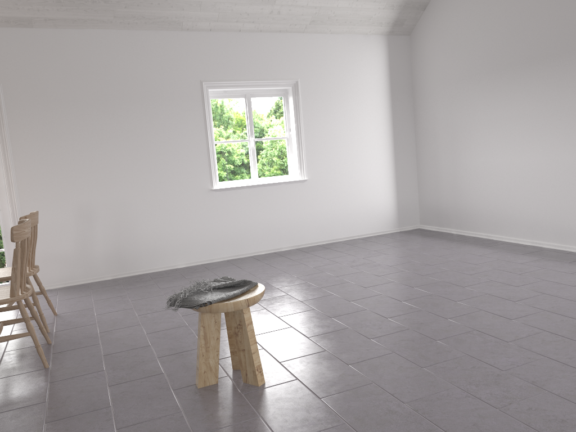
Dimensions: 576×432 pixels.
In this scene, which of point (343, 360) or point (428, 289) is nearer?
point (343, 360)

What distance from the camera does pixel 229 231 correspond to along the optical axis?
5936mm

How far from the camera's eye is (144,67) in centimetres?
541

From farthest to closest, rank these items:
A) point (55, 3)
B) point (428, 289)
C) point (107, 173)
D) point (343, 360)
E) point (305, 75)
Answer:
1. point (305, 75)
2. point (107, 173)
3. point (55, 3)
4. point (428, 289)
5. point (343, 360)

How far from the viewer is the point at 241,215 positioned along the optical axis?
5.98m

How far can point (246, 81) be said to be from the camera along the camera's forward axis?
5.87m

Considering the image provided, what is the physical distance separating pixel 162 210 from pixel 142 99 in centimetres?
122

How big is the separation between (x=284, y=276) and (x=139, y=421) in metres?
2.67

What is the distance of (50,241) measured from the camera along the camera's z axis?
17.0 ft

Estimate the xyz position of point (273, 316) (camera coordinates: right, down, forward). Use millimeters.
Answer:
(-106, 744, 3674)

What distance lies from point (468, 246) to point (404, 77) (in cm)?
255

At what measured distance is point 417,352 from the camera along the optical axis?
283 cm

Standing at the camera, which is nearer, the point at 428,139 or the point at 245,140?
the point at 245,140

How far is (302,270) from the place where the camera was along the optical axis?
5.06 metres

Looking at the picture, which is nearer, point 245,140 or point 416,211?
point 245,140

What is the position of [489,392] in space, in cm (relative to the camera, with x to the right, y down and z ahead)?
(93, 82, 231)

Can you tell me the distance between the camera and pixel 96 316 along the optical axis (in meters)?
4.06

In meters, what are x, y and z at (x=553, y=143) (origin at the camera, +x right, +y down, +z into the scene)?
(2.64, -0.72, 4.95)

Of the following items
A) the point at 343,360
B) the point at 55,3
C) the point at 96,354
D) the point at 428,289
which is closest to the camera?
the point at 343,360

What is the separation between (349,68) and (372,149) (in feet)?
3.57

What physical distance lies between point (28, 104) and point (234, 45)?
7.51ft

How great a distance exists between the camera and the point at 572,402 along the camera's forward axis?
217 cm

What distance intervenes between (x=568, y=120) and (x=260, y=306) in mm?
3434
